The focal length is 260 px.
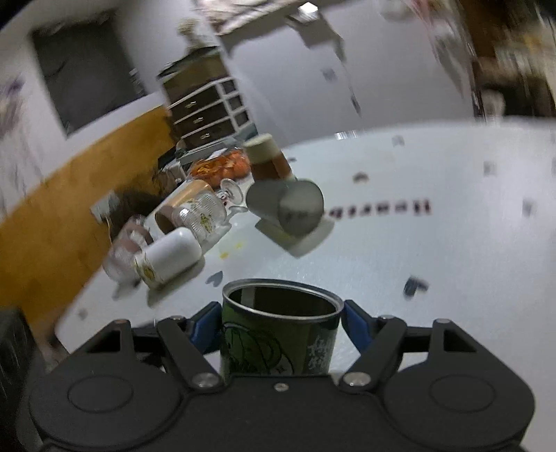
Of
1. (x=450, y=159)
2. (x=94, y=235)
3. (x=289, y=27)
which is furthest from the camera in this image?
(x=94, y=235)

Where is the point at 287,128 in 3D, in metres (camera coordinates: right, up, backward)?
(0.017, 0.584, -1.253)

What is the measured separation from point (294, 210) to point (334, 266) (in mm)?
91

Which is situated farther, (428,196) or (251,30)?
(251,30)

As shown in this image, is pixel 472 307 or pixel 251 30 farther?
pixel 251 30

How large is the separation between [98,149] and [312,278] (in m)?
1.318

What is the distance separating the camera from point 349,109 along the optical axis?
1082 mm

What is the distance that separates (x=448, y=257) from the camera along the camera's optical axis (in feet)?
0.762

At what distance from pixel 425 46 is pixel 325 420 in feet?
4.123

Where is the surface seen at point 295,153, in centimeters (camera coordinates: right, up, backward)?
(2.9, 21.8, -62.1)

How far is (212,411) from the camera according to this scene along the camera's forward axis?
1.81 inches

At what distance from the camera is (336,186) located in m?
0.423

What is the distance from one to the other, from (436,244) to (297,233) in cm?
18.0

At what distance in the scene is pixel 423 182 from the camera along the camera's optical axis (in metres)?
0.347

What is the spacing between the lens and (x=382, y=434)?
39mm

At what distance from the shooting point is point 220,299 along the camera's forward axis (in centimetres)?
31.3

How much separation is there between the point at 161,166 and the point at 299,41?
989 millimetres

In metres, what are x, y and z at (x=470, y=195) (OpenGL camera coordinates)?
(0.258, 0.064, -0.285)

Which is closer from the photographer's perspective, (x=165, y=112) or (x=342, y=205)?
(x=342, y=205)

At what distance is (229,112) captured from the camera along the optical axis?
108.2 cm

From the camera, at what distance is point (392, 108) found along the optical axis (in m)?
1.001

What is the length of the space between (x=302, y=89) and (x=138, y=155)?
3.092 ft

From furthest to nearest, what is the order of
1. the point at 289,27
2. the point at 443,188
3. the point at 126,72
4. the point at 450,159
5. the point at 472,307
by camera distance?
the point at 126,72
the point at 289,27
the point at 450,159
the point at 443,188
the point at 472,307
